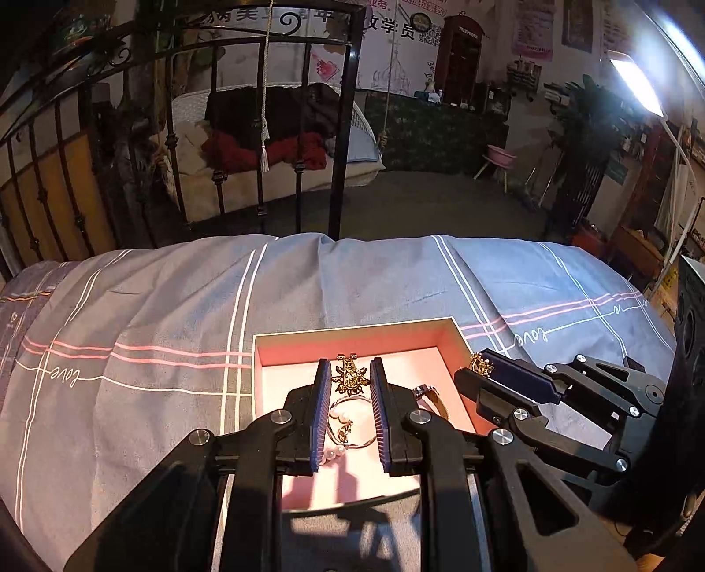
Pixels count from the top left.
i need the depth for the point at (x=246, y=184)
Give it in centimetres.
103.2 centimetres
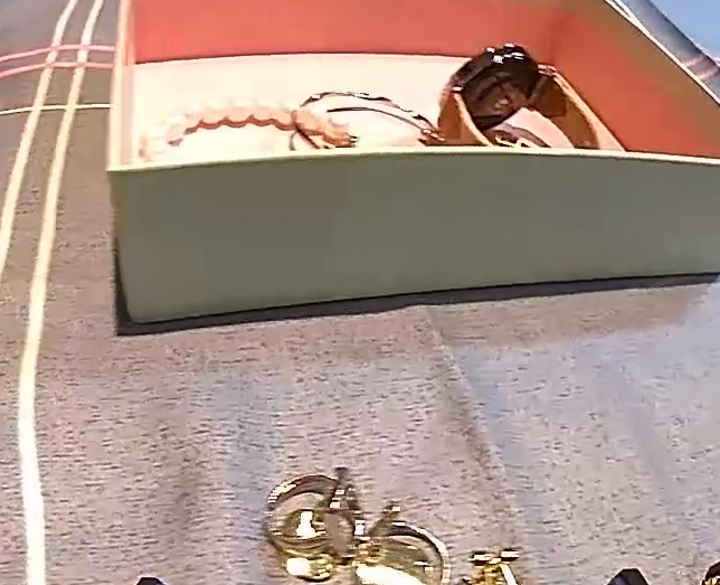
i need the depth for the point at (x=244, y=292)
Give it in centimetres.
17.2 centimetres
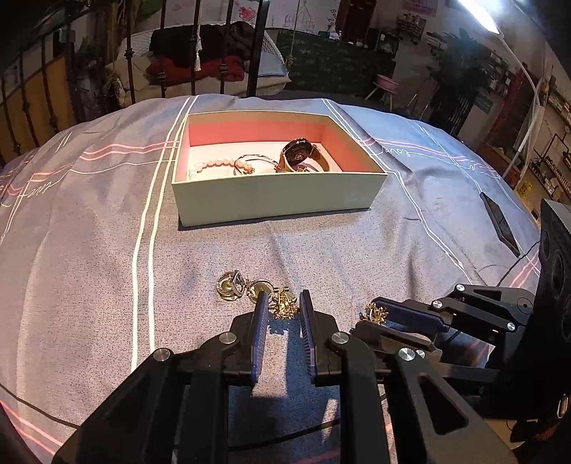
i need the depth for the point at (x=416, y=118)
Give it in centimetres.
217.9 centimetres
